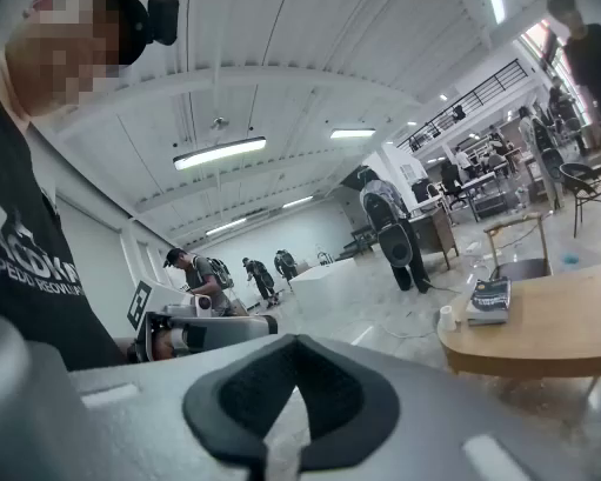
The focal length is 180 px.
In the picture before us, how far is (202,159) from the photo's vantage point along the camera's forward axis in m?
1.89

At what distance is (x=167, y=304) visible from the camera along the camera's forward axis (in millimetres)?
174

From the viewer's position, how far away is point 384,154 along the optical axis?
4.21 metres

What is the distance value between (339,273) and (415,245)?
4.132 feet

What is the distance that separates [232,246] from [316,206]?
2.75 meters

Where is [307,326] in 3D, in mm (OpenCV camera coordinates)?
(110, 1301, 2515)

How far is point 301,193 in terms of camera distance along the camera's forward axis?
16.970 feet

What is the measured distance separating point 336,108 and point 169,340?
135.21 inches

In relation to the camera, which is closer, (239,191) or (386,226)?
(386,226)

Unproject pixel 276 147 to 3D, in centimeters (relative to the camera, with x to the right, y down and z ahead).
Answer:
(-42.1, -168.8, 300.1)

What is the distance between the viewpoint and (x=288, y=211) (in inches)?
205.86

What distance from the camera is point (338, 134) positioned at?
280.4 cm

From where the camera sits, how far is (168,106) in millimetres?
1278

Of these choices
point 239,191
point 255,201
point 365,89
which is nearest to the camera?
point 365,89

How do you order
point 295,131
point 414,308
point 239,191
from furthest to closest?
1. point 239,191
2. point 295,131
3. point 414,308

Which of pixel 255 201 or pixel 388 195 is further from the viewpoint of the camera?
pixel 255 201

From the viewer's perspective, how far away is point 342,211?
554.1 cm

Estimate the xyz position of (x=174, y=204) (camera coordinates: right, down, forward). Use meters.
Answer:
(-2.404, -0.715, 2.942)

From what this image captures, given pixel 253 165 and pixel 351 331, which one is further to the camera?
pixel 253 165

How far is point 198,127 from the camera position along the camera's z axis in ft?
5.76

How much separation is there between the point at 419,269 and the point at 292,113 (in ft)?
8.85

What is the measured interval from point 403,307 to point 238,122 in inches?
119.77

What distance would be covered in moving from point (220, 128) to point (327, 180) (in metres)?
4.17
